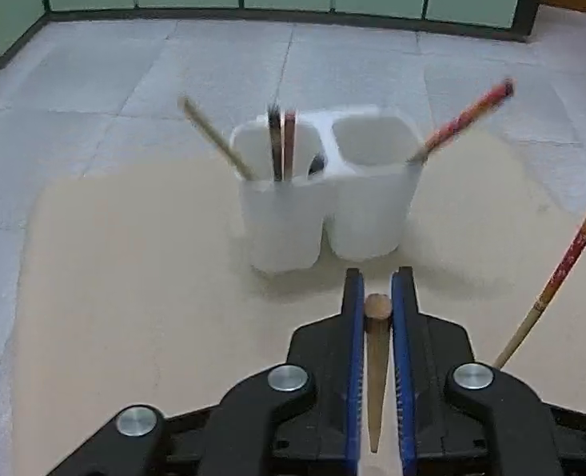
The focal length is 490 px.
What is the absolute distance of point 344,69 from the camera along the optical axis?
5.251ft

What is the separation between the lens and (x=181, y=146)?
1342 mm

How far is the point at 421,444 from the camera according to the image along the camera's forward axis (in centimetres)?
7.3

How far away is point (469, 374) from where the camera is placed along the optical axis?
81mm

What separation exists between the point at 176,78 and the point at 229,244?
4.173ft

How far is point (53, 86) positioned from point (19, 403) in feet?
4.950

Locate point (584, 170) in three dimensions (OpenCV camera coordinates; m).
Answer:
(0.862, -0.181, 1.265)

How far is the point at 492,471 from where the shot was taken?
0.064m

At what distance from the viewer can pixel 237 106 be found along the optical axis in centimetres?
146.4

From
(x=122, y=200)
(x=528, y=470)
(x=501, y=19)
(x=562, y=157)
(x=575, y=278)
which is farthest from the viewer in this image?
(x=501, y=19)

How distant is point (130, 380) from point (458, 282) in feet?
0.982

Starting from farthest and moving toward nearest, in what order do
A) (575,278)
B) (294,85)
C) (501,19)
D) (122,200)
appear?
(501,19), (294,85), (122,200), (575,278)

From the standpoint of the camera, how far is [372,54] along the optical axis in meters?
1.667

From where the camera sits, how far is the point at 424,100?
1.485 m

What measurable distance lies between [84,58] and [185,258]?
1561 millimetres

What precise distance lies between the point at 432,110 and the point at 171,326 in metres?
1.264

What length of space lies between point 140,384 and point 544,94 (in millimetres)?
1656

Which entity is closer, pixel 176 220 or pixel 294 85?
pixel 176 220

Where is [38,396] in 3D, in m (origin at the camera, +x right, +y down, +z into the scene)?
(-0.216, 0.139, 0.358)

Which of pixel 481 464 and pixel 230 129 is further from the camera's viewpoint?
pixel 230 129

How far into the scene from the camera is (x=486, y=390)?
77 mm

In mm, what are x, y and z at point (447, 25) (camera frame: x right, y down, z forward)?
(606, -845, 1754)

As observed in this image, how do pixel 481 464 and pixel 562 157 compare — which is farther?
pixel 562 157
